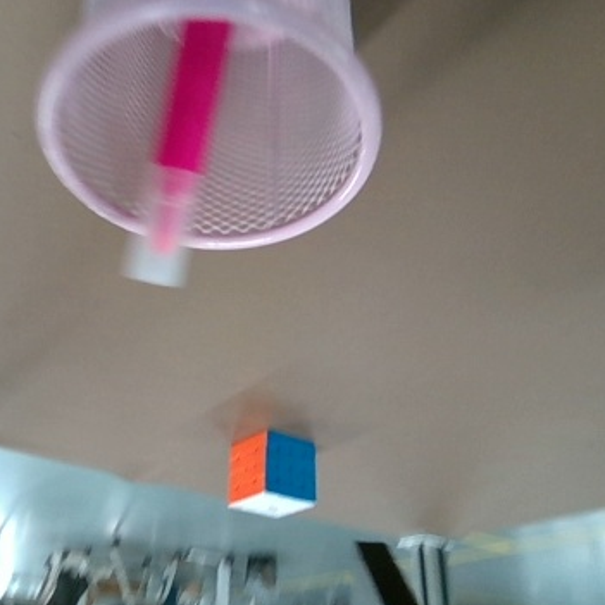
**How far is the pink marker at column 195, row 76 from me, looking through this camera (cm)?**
19.3

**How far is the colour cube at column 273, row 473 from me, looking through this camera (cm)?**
58.2

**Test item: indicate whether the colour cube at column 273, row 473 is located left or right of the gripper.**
right

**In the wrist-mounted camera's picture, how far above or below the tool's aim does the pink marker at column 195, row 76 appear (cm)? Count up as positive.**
12.6

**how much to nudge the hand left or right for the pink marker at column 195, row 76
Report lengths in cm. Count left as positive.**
-0.5

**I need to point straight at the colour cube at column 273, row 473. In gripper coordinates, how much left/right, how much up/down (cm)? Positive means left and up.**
(-6.3, -11.9)

